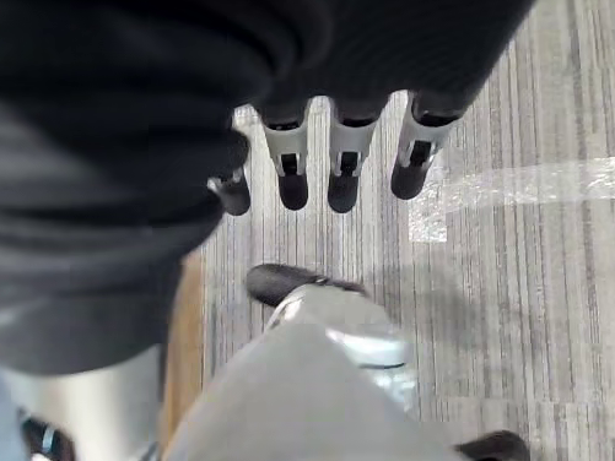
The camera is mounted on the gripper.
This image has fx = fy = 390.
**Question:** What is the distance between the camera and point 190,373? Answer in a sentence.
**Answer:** Its depth is about 59.6 centimetres.

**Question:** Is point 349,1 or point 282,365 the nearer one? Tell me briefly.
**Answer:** Looks like point 349,1.

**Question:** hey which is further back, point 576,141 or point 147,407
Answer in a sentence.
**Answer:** It's point 576,141.

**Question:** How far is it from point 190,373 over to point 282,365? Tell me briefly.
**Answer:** About 52.3 centimetres.

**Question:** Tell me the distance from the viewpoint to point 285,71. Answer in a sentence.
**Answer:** It's about 7.2 centimetres away.

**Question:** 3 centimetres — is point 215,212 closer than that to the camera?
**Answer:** nope

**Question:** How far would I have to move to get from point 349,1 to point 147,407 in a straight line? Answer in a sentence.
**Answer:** That's roughly 7.3 centimetres.

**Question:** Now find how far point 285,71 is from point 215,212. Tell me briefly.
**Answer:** 2.8 centimetres or so.

